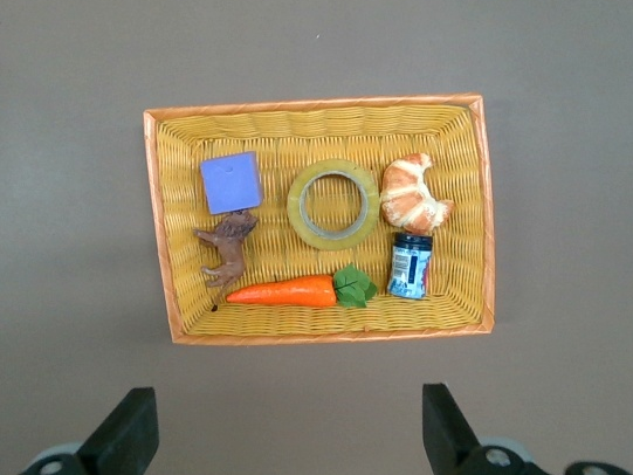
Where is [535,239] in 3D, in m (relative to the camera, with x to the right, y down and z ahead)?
(0.288, 0.002, 0.591)

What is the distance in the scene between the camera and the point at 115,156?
0.59m

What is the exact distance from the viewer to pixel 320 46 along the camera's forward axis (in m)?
0.57

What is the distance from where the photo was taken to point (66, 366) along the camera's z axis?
624 millimetres

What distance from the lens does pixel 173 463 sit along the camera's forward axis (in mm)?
636

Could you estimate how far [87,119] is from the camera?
587 mm

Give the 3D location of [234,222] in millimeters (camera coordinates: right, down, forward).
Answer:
(-101, -18, 562)

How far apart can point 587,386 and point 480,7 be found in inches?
20.57

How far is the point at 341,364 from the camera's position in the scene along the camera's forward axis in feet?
2.02

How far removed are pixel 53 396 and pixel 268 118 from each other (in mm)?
483

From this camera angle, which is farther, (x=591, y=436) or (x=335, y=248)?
(x=591, y=436)

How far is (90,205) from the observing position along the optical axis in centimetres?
59.9

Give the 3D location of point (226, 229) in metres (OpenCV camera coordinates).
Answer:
(-0.112, -0.010, 0.564)

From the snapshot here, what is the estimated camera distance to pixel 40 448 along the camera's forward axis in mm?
636

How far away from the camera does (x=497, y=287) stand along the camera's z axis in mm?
600

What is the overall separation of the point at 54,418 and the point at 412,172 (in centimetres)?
58.9

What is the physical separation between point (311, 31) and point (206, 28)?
0.13m

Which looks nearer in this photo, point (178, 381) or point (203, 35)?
point (203, 35)

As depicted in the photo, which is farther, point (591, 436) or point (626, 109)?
point (591, 436)

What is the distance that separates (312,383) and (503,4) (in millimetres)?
552

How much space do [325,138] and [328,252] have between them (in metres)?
0.15
